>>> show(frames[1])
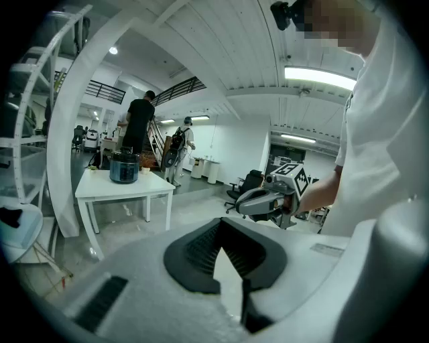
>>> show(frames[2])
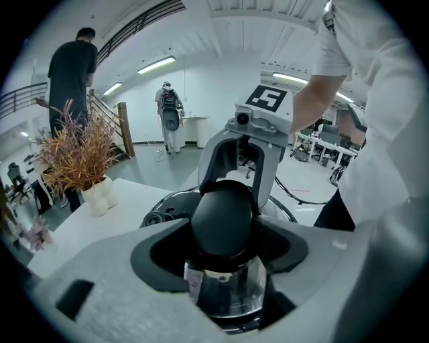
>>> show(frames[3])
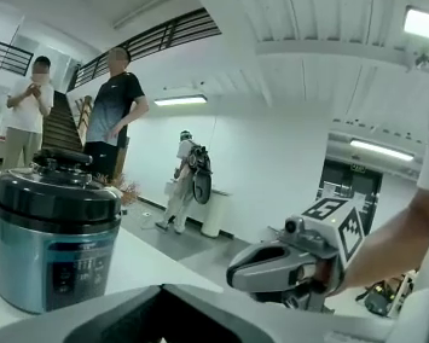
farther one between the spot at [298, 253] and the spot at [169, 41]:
spot at [169, 41]
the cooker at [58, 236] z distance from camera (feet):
0.5
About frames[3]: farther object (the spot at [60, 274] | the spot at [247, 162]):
spot at [247, 162]
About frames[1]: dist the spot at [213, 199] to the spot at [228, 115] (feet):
9.9
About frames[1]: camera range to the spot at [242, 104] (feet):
8.5
